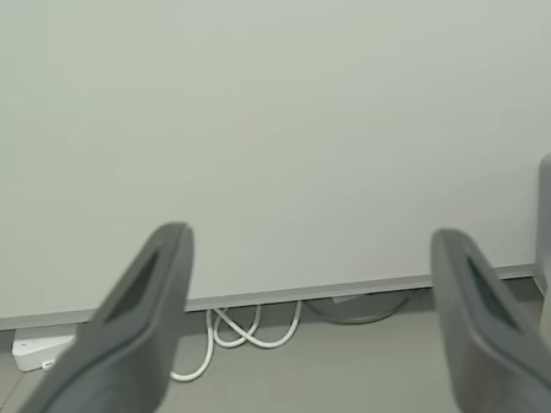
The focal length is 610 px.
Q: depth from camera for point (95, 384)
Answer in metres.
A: 0.075 metres
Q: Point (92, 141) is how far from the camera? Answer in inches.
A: 27.7 inches
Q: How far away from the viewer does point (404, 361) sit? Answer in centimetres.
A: 76.1 centimetres
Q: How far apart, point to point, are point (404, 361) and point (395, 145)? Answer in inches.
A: 11.2 inches
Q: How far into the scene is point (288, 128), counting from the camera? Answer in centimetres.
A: 67.9 centimetres
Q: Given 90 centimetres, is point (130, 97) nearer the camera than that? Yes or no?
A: yes
